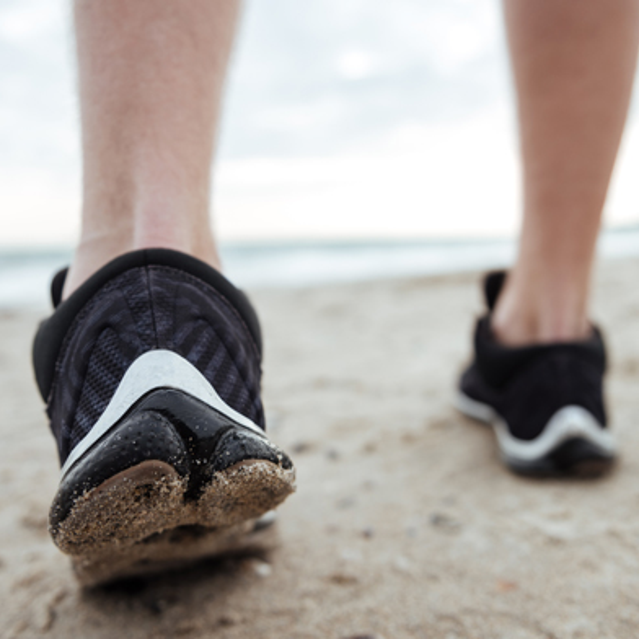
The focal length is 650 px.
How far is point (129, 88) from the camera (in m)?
0.264
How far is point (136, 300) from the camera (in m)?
0.249
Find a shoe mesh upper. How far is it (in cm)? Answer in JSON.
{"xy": [142, 331], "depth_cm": 24.5}
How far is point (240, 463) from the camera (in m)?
0.216
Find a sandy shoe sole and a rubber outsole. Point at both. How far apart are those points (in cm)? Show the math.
Sandy shoe sole: at (168, 506), depth ≈ 21.7 cm
Rubber outsole: at (167, 489), depth ≈ 21.0 cm
Difference in the image plane ≈ 0.7 cm
Depth difference = 21.7 - 21.0 = 0.7 cm
Distance = √(difference in the image plane² + depth difference²) = √(0.7² + 0.7²) = 1.0 cm
